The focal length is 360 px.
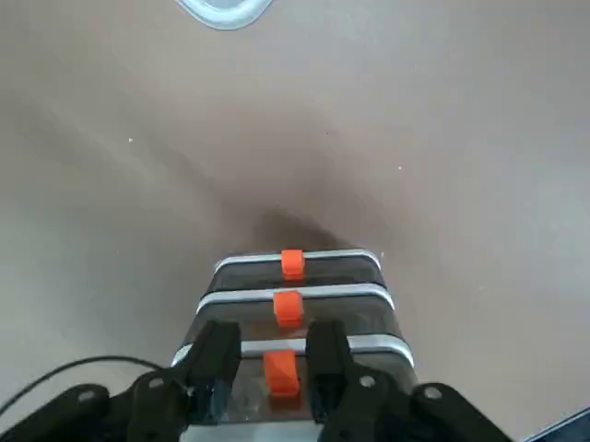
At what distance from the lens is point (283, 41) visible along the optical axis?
22.2 cm

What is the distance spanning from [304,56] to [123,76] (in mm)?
120

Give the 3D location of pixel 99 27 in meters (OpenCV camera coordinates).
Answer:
(-0.125, -0.125, 0.222)

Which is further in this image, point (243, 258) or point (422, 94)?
point (243, 258)

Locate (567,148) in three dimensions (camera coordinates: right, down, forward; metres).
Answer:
(0.183, -0.052, 0.240)

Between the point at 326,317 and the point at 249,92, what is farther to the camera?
the point at 249,92

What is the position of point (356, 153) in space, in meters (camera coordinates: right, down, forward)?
(0.041, -0.050, 0.248)

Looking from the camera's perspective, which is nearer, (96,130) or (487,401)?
(96,130)

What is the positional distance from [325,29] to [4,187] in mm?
263

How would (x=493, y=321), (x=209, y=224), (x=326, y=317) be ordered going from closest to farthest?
(x=326, y=317)
(x=209, y=224)
(x=493, y=321)

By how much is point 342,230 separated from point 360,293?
0.060 m

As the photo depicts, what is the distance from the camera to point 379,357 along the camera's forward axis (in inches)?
7.07

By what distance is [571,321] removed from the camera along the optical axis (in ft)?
0.970

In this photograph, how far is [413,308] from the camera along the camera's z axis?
0.974 feet

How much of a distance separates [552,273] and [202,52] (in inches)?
12.04

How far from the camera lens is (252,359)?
0.591ft

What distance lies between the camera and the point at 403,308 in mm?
297

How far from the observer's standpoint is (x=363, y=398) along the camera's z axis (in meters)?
0.093

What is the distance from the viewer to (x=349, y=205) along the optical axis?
264 millimetres

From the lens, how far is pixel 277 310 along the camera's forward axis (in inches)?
8.06

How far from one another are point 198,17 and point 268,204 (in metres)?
0.129

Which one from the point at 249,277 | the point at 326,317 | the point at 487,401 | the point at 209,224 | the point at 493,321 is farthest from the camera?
the point at 487,401

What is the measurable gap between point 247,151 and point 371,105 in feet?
0.293
